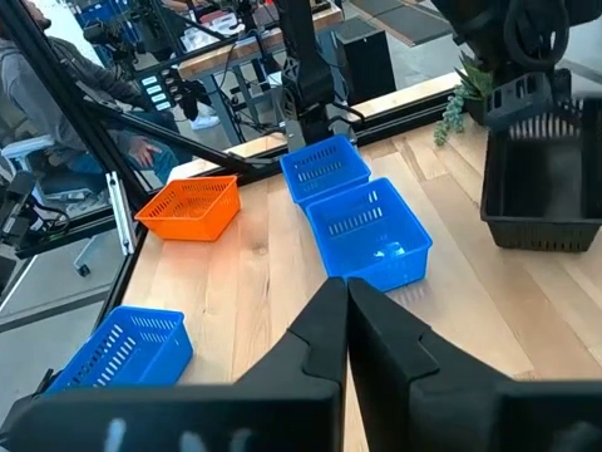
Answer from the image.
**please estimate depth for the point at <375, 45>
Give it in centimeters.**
~232.5 centimeters

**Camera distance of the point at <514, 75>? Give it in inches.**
~15.3 inches

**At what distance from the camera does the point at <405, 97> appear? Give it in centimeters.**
~83.4 centimeters

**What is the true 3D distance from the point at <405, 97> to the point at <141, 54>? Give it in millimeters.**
~1701 millimeters

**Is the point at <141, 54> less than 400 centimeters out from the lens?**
yes

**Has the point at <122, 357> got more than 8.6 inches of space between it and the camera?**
yes

